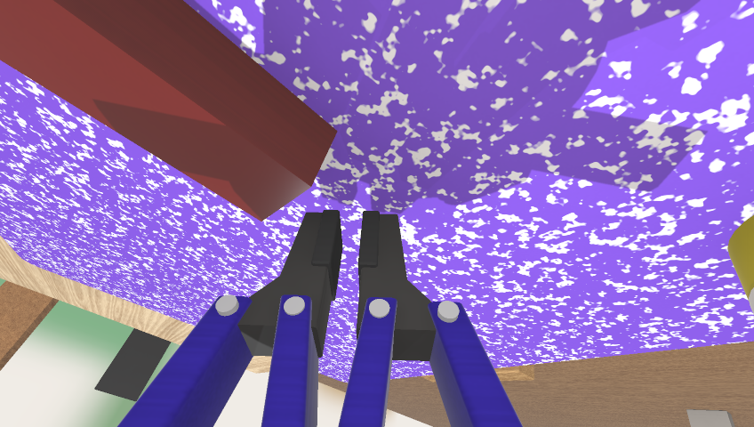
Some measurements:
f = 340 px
Input: How far do I need to slide sideways to line up with the block? (Unit: cm) Number only. Count left as positive.
Output: +3.3
Input: my fingertips and pixel x=147, y=173, less than 4 cm apart? Reply YES or NO.
Output: NO.
Input: Give the straight-line distance between pixel x=339, y=195 and the tool tip. (Unit: cm) Number only.
Output: 1.6
Input: can u tell if pixel x=536, y=318 is left or right of gripper
Output: right
